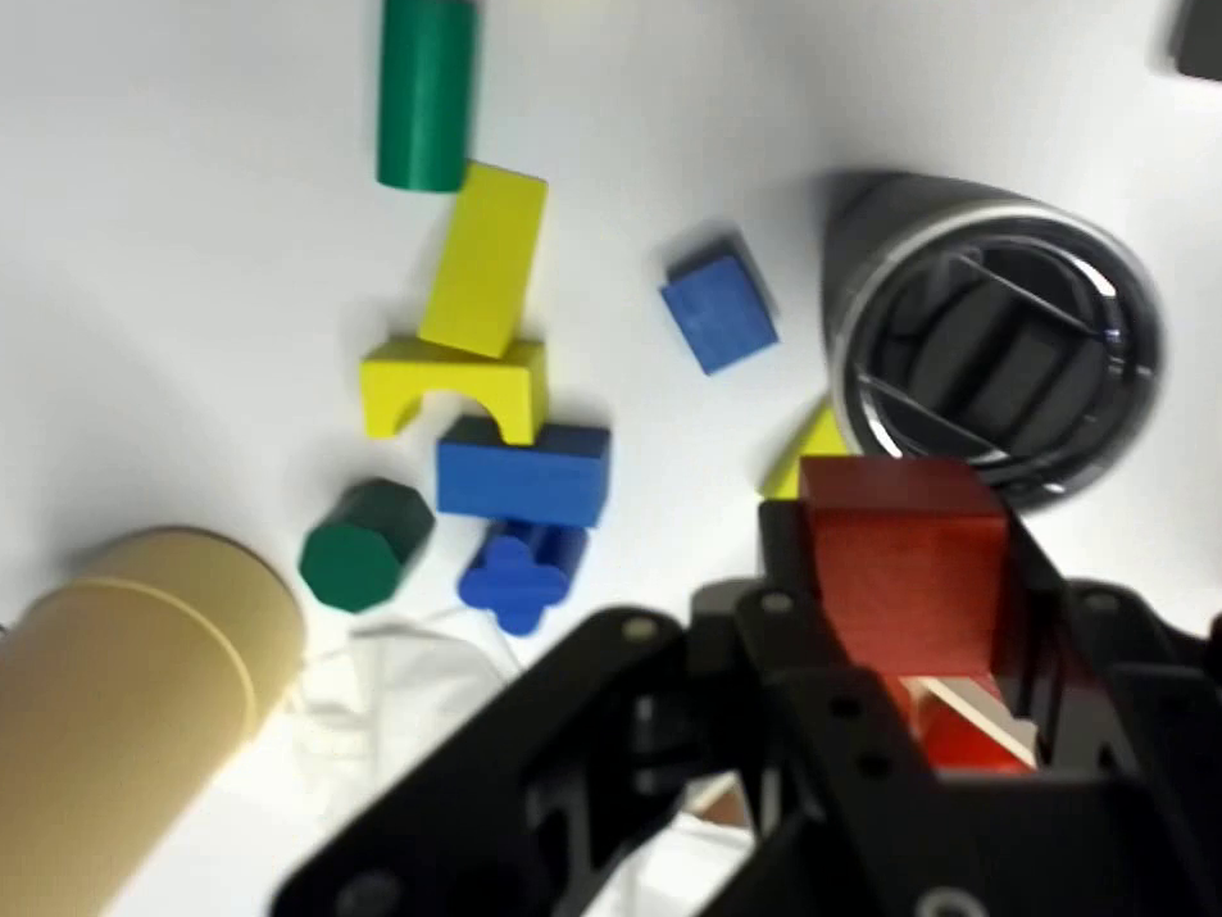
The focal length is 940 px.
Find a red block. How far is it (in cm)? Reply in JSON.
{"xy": [904, 577], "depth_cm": 14.7}
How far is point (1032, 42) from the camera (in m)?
0.31
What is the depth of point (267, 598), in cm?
38.6
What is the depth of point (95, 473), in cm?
38.7
